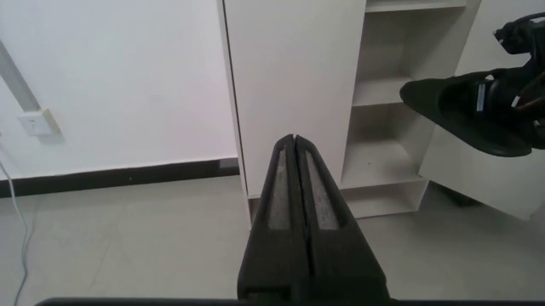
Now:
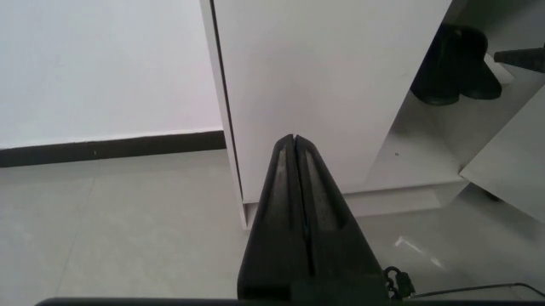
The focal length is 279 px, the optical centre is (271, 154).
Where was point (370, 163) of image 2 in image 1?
[341, 159]
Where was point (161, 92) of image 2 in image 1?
[187, 126]
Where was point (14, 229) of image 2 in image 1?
[64, 238]
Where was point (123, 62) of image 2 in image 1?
[163, 104]
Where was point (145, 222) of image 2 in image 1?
[170, 229]
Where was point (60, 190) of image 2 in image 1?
[101, 209]
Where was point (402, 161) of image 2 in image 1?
[371, 167]
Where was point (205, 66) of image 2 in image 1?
[220, 106]
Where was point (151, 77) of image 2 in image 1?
[181, 115]
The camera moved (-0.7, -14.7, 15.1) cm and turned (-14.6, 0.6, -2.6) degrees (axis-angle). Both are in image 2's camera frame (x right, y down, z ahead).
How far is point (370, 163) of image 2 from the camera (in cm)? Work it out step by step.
In image 1: (341, 159)
Lens distortion: small
Corrected for the turn = (341, 159) rotated by (14.6, -0.6, 2.6) degrees = (341, 90)
Disparity in y = 90 - 163 = -73 px
Pixels from centre = 90 - 154 = -64 px
Depth = (focal length * move down - pixels from centre * move ahead) / disparity = (279 * (-14.7) - (-64) * 15.1) / (-73) = (-4101.3 - (-966.4)) / (-73) = -3134.9 / (-73) = 42.9 cm
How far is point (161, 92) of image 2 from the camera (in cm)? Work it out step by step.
In image 1: (187, 126)
Lens distortion: small
Corrected for the turn = (187, 126) rotated by (14.6, -0.6, 2.6) degrees = (182, 46)
Disparity in y = 46 - 92 = -46 px
Pixels from centre = 46 - 154 = -108 px
Depth = (focal length * move down - pixels from centre * move ahead) / disparity = (279 * (-14.7) - (-108) * 15.1) / (-46) = (-4101.3 - (-1630.8)) / (-46) = -2470.5 / (-46) = 53.7 cm
